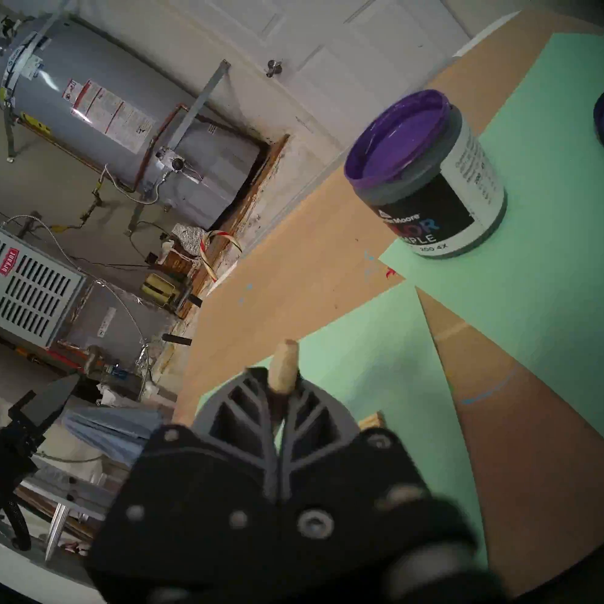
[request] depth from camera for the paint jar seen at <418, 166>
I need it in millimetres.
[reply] Maybe 136 mm.
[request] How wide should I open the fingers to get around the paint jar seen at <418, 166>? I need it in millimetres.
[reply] Roughly 65 mm.
